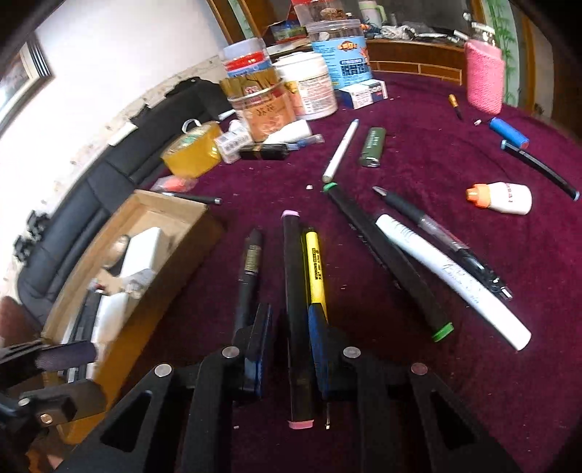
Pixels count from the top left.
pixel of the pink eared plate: not found
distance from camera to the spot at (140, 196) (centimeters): 27.9
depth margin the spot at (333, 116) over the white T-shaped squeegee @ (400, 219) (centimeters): no white T-shaped squeegee in this image
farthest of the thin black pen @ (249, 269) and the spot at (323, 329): thin black pen @ (249, 269)
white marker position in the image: (447, 280)
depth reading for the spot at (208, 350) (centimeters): 14.6
